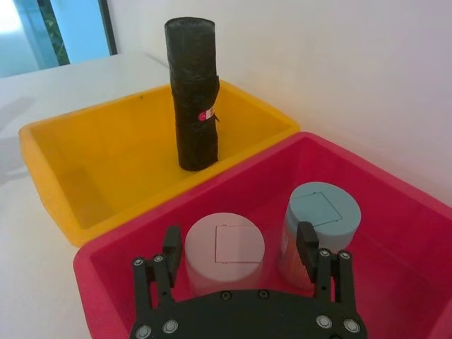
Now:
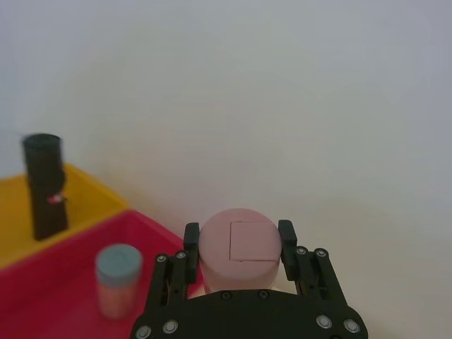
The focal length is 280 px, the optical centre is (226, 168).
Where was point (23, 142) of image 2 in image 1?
[166, 25]
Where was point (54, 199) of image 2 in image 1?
[204, 115]
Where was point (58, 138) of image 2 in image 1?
[213, 23]
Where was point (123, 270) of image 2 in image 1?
[336, 224]
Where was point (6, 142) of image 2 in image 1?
[135, 62]
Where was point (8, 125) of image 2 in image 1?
[134, 46]
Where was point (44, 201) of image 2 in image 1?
[192, 117]
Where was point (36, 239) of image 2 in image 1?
[184, 168]
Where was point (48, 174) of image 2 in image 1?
[199, 76]
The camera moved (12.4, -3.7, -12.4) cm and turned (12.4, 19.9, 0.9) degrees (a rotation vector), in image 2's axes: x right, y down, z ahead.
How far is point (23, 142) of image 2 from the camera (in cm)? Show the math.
In image 1: (166, 25)
Lens distortion: small
Corrected for the turn = (166, 25) rotated by (-12.4, -19.9, -0.9) degrees = (60, 82)
Shift in y = 82 - 142 = -60 px
Pixels from centre = 82 - 168 = -86 px
Depth = (focal length * move down - pixels from centre * move ahead) / shift = (280 * (-3.7) - (-86) * (-12.4)) / (-60) = (-1036 - 1066.4) / (-60) = -2102.4 / (-60) = 35.0 cm
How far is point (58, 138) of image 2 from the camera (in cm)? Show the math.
In image 1: (213, 23)
Lens distortion: small
Corrected for the turn = (213, 23) rotated by (-12.4, -19.9, -0.9) degrees = (113, 87)
Shift in x = 113 - 58 = 55 px
Pixels from centre = 113 - 226 = -113 px
Depth = (focal length * move right - pixels from centre * move ahead) / shift = (280 * 12.4 - (-113) * (-12.4)) / 55 = (3472 - 1401.2) / 55 = 2070.8 / 55 = 37.7 cm
